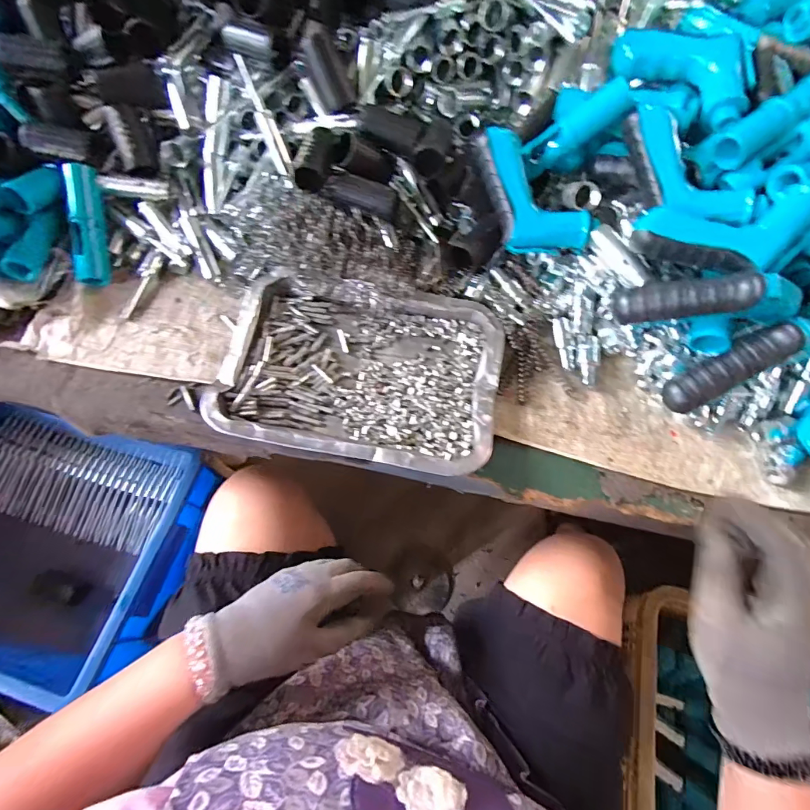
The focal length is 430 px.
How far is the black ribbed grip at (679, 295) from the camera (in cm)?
34.8
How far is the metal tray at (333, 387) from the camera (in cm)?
39.6
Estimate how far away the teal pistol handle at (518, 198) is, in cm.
41.0
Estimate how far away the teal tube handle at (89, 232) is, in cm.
43.1
